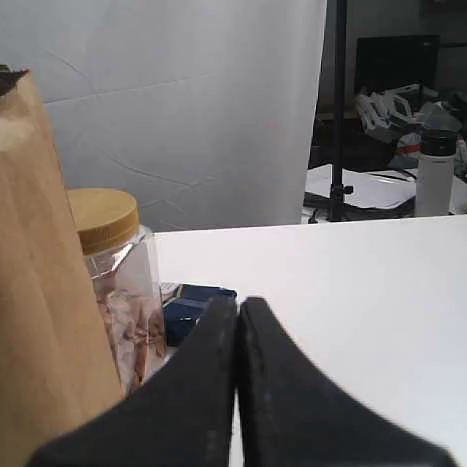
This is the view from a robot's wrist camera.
Please report the distance between the fingertips and the dark blue packet located at (189,311).
[A] 0.189m [B] 0.353m
[B] 0.353m
Is the tan lid located at (104,217) still farther away than 0.51m along the line the tool tip is pointing?
[A] Yes [B] No
[B] No
How far left/right must the TCP travel to sit in line with the tan lid located at (104,217)?
[A] left 0.088m [B] right 0.088m
[A] left 0.088m
